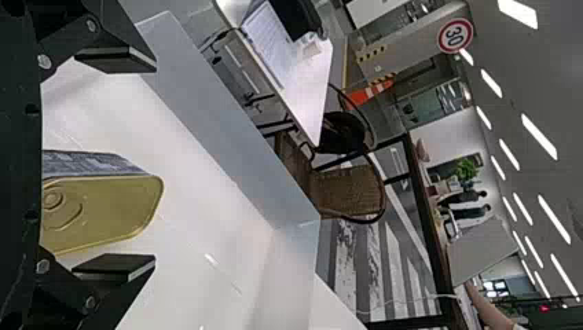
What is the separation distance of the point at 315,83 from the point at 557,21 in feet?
12.12

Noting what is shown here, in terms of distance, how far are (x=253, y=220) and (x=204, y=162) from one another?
0.12m

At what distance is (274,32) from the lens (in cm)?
109.7

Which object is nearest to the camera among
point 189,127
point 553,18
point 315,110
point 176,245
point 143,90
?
point 176,245

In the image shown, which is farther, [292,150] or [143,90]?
[292,150]

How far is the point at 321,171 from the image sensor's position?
186.5 cm

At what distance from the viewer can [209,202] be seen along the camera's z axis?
1.253 feet

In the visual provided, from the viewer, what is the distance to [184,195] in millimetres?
352

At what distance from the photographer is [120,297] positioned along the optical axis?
4.97 inches

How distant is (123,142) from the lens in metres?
0.31

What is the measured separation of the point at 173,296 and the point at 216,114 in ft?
0.68

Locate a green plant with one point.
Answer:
(468, 168)

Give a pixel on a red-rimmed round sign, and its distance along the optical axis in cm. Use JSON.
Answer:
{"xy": [455, 36], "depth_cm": 397.8}

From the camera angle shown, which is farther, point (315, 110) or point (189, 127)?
point (315, 110)

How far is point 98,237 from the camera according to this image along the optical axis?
0.755ft

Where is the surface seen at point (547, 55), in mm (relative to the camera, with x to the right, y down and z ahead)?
(3203, -1357, 3689)

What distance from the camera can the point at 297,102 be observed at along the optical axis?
1.10 metres

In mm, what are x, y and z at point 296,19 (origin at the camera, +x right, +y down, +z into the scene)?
(18, -571, 1175)

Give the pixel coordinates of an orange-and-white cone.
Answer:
[371, 94]

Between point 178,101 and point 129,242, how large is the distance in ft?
0.57
